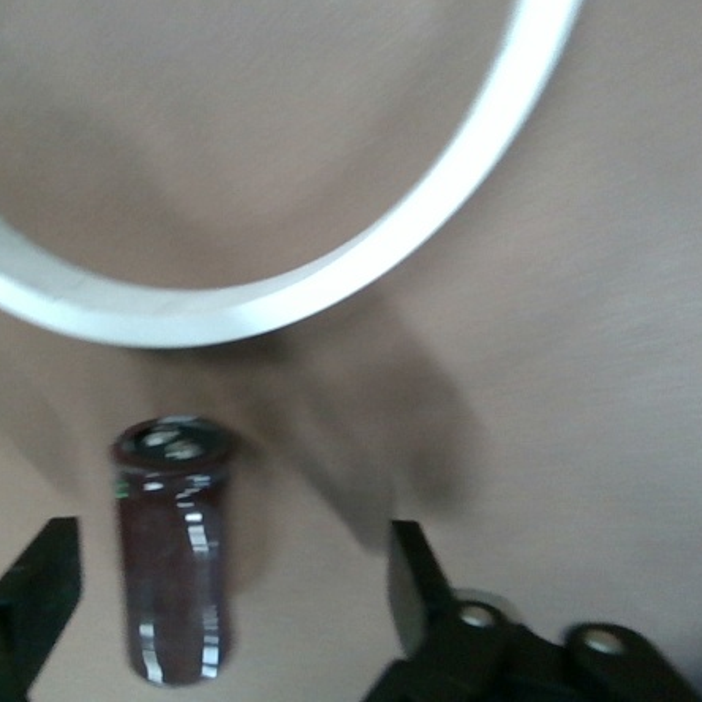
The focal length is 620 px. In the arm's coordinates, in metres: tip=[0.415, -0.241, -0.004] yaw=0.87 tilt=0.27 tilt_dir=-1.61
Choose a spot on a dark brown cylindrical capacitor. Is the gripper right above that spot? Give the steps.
Dark brown cylindrical capacitor: at (169, 460)
Where the gripper would land: (233, 560)
Offset right in the image ~ -0.010 m
Offset up in the image ~ 0.036 m
Image right, in the arm's axes = (cos(yaw), sin(yaw)) = (cos(0.87), sin(0.87)) = (0.645, 0.764)
Image up, in the arm's axes = (-sin(yaw), cos(yaw)) = (-0.764, 0.645)
Move = offset right * image right + offset up * image up = -0.010 * (0.645, 0.764) + 0.036 * (-0.764, 0.645) = (-0.034, 0.016) m
New position = tip + move = (0.415, -0.241) + (-0.034, 0.016) = (0.381, -0.225) m
Length of the move = sqrt((-0.034)**2 + 0.016**2) = 0.038 m
Lined up (within 0.02 m)? 0.038 >= 0.02, so no
